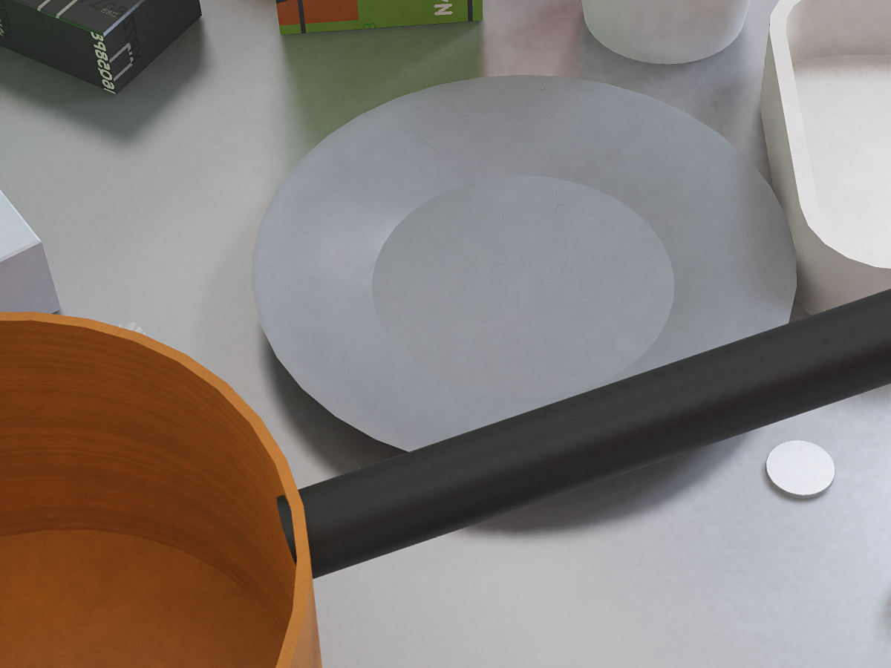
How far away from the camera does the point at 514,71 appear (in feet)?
2.21

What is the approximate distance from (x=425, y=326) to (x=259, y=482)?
0.14m

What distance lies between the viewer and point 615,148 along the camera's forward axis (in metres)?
0.63

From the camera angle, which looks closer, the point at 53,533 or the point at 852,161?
the point at 53,533

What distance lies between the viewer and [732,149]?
61.6cm

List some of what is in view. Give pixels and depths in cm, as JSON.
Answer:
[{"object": "coin", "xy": [800, 469], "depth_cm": 54.5}]

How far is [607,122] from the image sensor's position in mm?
633

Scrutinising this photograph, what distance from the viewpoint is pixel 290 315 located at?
57.6 cm

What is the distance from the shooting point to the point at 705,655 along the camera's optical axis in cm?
50.6

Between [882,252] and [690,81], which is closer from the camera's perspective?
[882,252]

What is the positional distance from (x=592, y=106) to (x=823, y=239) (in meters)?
0.11

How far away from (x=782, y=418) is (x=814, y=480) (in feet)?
0.38

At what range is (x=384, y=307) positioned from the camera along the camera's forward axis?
591mm

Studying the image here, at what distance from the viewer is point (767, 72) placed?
63.6 centimetres

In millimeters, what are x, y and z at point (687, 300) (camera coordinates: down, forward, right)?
(-11, 586, 79)

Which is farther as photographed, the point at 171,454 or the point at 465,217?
the point at 465,217

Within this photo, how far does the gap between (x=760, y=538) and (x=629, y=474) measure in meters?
0.04

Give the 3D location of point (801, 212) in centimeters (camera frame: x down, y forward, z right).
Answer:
(-3.9, 57.3, 11.3)
